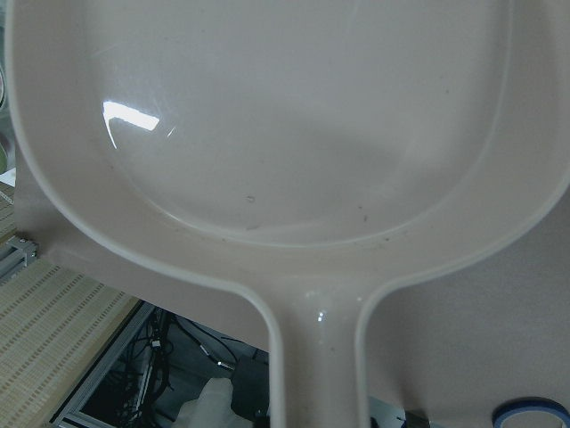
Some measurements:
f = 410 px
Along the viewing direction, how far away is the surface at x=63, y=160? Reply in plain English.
Along the camera's viewing axis, the surface at x=63, y=160 is 16.1 centimeters out.
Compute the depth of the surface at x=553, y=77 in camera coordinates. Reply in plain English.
The surface at x=553, y=77 has a depth from the camera of 15.5 centimeters.
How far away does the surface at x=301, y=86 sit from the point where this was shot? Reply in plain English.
Along the camera's viewing axis, the surface at x=301, y=86 is 17.8 centimeters out.
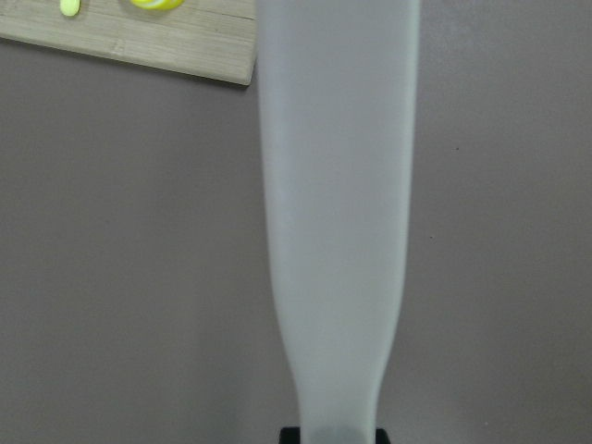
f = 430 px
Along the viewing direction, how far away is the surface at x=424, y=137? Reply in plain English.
Along the camera's viewing axis, the surface at x=424, y=137 is 44.5 centimeters out.
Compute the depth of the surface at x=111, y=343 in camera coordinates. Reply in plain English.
The surface at x=111, y=343 has a depth from the camera of 47.7 centimeters.
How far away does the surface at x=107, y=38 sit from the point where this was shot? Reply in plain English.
Along the camera's viewing axis, the surface at x=107, y=38 is 46.7 centimeters out.
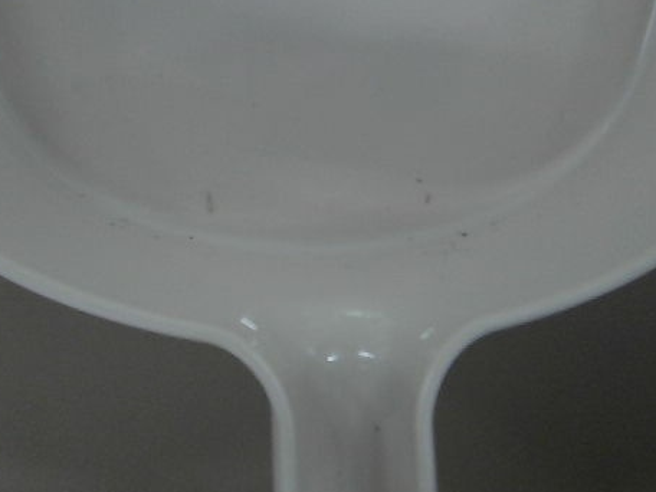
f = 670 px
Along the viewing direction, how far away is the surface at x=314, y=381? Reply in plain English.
Along the camera's viewing axis, the surface at x=314, y=381 is 13.3 centimeters out.
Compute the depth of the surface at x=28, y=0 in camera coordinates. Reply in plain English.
The surface at x=28, y=0 has a depth from the camera of 16.4 centimeters.
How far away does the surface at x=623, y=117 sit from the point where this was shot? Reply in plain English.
Along the camera's viewing axis, the surface at x=623, y=117 is 16.9 centimeters out.
